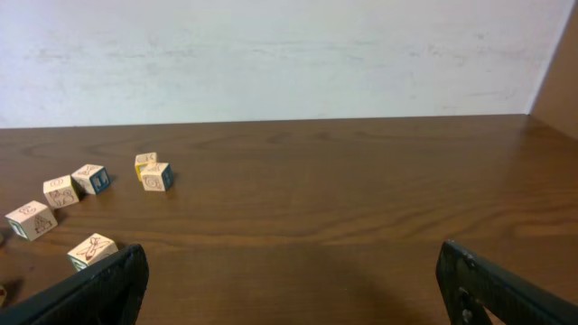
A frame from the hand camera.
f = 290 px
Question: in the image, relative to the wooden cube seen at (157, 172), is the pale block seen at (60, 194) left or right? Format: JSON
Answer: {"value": "left"}

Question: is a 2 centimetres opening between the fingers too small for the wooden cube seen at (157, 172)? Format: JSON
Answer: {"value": true}

